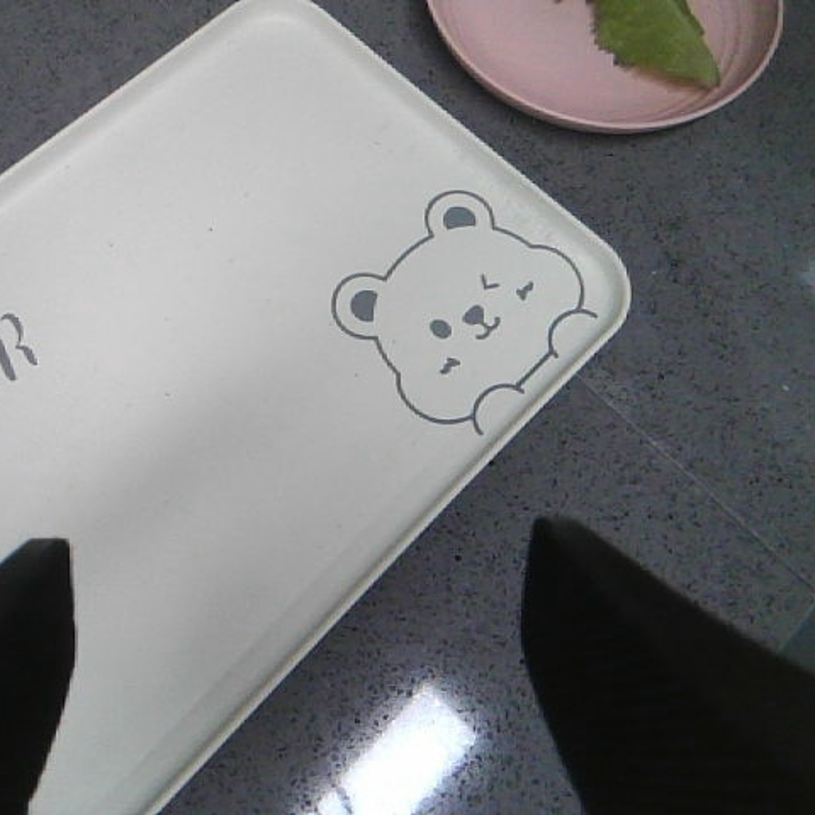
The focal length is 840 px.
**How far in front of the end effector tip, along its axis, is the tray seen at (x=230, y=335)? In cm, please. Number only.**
28.5

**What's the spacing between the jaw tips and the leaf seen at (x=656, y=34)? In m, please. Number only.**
0.446

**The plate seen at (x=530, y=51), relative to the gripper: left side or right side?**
right

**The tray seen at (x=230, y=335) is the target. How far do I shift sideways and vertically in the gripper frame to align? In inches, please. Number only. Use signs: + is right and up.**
-1.0, -2.4

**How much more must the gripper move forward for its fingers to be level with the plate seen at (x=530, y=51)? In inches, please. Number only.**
15.6

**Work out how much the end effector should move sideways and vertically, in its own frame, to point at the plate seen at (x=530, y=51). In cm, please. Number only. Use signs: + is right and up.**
13.7, 6.5

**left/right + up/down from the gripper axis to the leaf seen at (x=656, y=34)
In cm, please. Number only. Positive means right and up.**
20.3, 7.3

